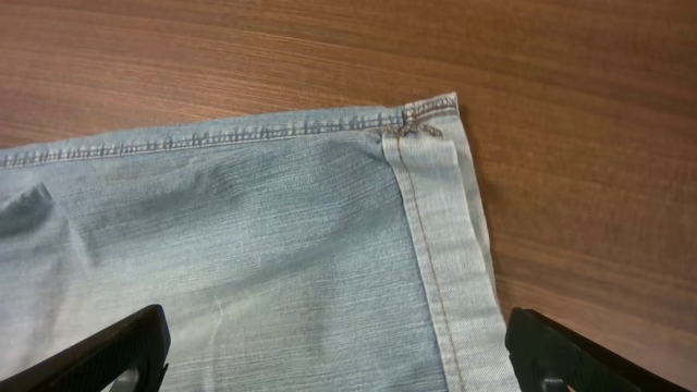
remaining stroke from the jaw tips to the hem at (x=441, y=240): 10.5 centimetres
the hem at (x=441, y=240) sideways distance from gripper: 5.5 centimetres to the right
